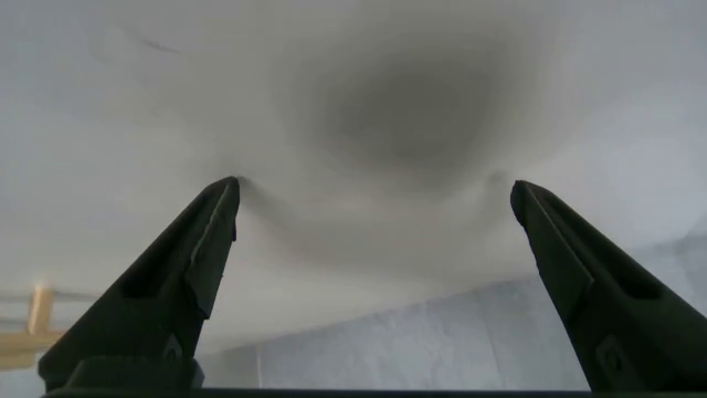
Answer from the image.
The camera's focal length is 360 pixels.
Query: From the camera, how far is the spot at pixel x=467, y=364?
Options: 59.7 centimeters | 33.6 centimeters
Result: 59.7 centimeters
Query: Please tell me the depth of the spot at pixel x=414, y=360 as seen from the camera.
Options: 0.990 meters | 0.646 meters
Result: 0.646 meters
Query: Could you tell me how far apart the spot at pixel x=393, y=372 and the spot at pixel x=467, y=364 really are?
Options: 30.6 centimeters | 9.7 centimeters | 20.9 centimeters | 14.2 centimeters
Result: 14.2 centimeters
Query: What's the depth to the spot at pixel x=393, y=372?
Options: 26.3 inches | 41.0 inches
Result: 26.3 inches
